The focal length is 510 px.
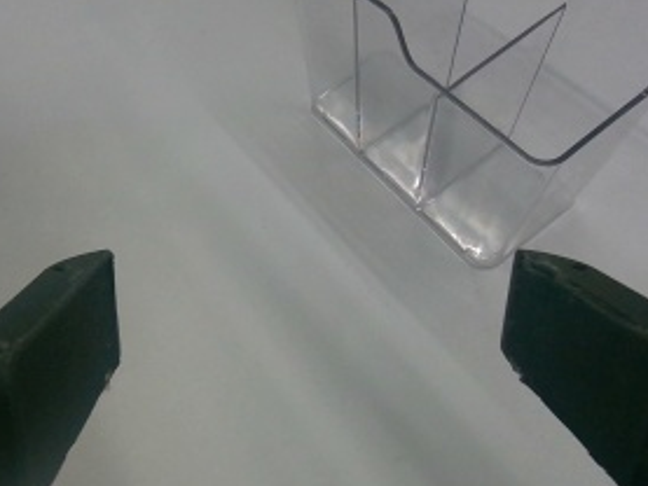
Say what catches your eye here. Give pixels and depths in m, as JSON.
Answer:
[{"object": "organiser", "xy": [518, 96], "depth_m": 0.212}]

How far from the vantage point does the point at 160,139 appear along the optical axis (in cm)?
27.8

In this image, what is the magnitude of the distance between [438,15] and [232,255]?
14.8cm

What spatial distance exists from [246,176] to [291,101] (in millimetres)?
52

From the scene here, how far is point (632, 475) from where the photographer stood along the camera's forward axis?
0.242 ft

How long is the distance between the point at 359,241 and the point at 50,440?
0.605 feet

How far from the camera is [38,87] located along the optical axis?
30.5 cm

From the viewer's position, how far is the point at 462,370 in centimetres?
21.5

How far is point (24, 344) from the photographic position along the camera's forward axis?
6.2 centimetres

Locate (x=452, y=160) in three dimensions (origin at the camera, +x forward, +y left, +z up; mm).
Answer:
(189, -45, 30)

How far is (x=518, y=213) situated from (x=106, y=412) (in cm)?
18.7

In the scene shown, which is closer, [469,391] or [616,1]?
[616,1]

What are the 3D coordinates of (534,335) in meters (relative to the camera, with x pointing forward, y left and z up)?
(0.093, -0.036, -0.016)

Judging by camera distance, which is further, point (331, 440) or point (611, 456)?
point (331, 440)

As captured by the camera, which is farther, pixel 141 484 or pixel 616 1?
pixel 141 484

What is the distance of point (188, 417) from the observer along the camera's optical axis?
21.4 cm

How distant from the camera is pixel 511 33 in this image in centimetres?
28.5

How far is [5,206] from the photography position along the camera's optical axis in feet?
0.882
